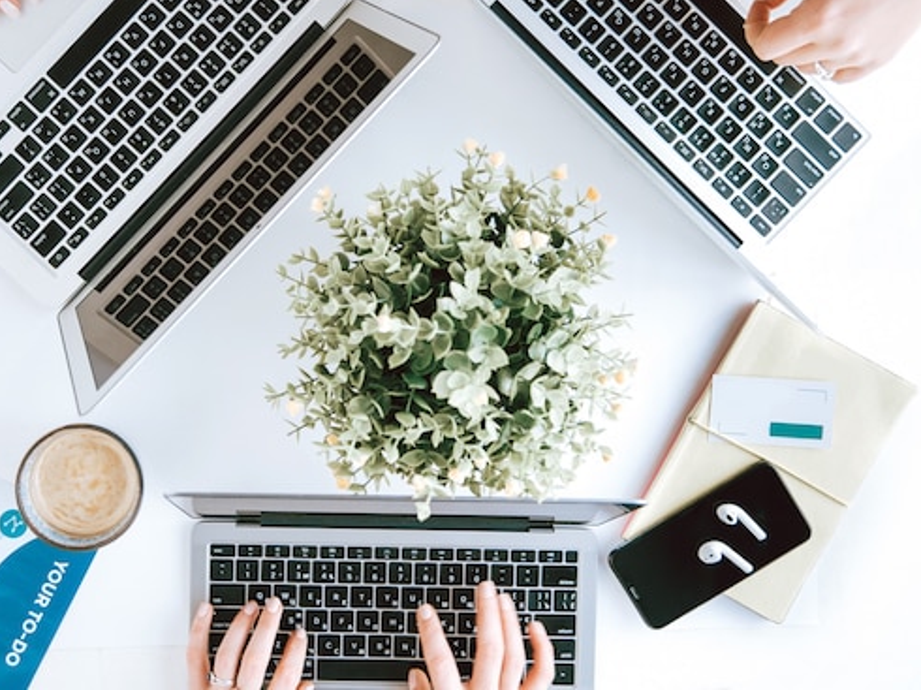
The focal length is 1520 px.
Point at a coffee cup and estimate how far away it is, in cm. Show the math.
Position in the image: (79, 487)
Endpoints: (27, 523), (130, 452)
Apparent size = √((130 - 27)² + (523 - 452)²) = 125 px
Actual size ≈ 9.3 cm
Distance from the camera = focal length · actual size / apparent size = 1520 · 9.3 / 125 = 113.1 cm
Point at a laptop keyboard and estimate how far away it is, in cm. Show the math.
Position in the image: (390, 600)
Endpoints: (209, 593), (574, 604)
Apparent size = √((574 - 209)² + (604 - 593)²) = 365 px
Actual size ≈ 26.7 cm
Distance from the camera = focal length · actual size / apparent size = 1520 · 26.7 / 365 = 111.2 cm
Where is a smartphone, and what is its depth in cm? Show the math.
Position in the image: (709, 546)
Endpoints: (628, 595), (792, 497)
Apparent size = √((792 - 628)² + (595 - 497)²) = 191 px
Actual size ≈ 14.1 cm
Distance from the camera = focal length · actual size / apparent size = 1520 · 14.1 / 191 = 112.2 cm
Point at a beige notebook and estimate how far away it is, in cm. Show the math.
Position in the image: (796, 465)
Endpoints: (724, 593), (837, 345)
Apparent size = √((837 - 724)² + (593 - 345)²) = 273 px
Actual size ≈ 20.2 cm
Distance from the camera = focal length · actual size / apparent size = 1520 · 20.2 / 273 = 112.5 cm
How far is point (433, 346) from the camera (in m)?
0.909
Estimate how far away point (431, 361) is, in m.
0.917
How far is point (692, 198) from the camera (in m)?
1.073
